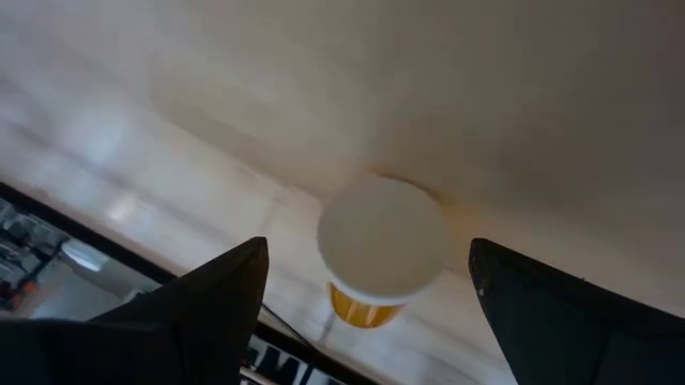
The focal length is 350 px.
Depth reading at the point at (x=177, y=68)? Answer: 5.2 inches.
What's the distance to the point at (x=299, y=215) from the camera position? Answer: 7.3 inches.
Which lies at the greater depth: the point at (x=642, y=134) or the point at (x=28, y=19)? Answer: The point at (x=28, y=19).
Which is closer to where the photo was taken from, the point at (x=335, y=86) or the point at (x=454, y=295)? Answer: The point at (x=335, y=86).
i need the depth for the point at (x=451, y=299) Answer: 7.4 inches.
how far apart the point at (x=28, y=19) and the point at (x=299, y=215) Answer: 5.8 inches.
